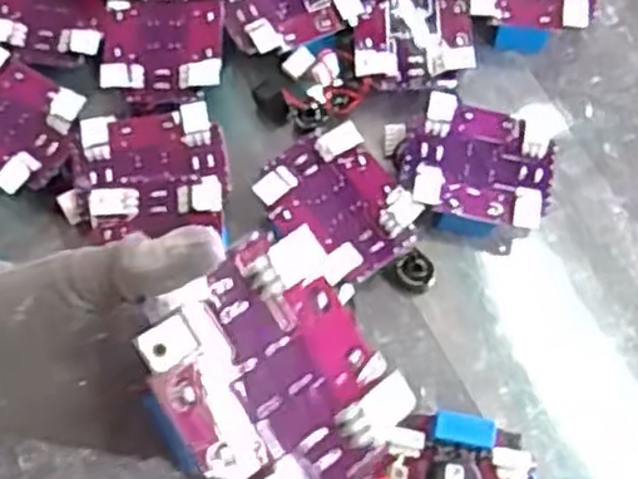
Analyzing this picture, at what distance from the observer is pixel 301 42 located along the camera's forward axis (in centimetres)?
61.0

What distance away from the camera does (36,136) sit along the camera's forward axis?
0.582 m

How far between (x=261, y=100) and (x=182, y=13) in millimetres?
85

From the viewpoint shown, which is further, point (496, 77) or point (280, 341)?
point (496, 77)

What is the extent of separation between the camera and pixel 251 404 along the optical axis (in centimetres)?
32.0

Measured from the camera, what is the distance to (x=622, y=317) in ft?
1.880

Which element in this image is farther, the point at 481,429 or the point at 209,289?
the point at 481,429

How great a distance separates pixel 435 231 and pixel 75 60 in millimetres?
281

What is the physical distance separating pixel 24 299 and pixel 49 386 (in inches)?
1.55

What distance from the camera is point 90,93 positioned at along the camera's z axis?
597mm

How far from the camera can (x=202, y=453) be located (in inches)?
12.12

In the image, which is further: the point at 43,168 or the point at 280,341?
the point at 43,168

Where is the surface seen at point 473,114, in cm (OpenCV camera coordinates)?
(10.6, -8.5, 58.4)

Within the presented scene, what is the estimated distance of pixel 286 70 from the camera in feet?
1.974

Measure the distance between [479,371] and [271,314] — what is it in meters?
0.267

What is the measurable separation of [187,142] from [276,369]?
286 mm

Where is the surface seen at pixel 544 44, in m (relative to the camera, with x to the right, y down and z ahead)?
(0.166, -0.144, 0.628)

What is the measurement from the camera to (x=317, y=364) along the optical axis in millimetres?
335

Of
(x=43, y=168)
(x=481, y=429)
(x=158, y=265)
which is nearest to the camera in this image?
(x=158, y=265)

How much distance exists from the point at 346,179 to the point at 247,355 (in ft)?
0.856

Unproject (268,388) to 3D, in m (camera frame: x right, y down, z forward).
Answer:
(-0.019, 0.056, 0.324)

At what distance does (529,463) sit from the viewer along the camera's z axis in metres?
0.528

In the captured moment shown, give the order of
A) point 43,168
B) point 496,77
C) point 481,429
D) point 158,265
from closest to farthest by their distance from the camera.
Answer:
1. point 158,265
2. point 481,429
3. point 43,168
4. point 496,77
